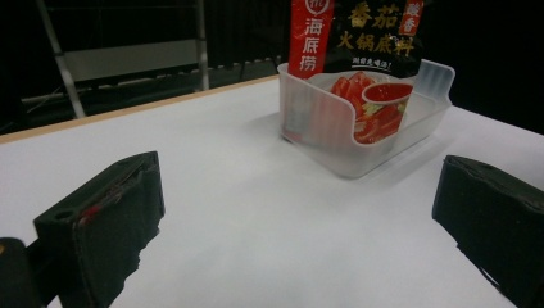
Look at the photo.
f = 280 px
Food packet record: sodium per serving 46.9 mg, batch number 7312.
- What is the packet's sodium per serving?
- 46.9 mg
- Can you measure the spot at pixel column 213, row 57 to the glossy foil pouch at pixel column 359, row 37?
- roughly 92.9 inches
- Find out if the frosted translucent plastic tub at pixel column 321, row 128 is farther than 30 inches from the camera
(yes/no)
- No.
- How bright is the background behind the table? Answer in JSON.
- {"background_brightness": "dark"}
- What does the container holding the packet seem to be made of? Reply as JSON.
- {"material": "plastic"}
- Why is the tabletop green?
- It isn't green; it's white.
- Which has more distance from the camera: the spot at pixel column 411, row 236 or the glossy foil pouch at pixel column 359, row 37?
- I'd go with the glossy foil pouch at pixel column 359, row 37.
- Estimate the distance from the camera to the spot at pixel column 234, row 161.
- The camera is 12.9 inches from the spot at pixel column 234, row 161.
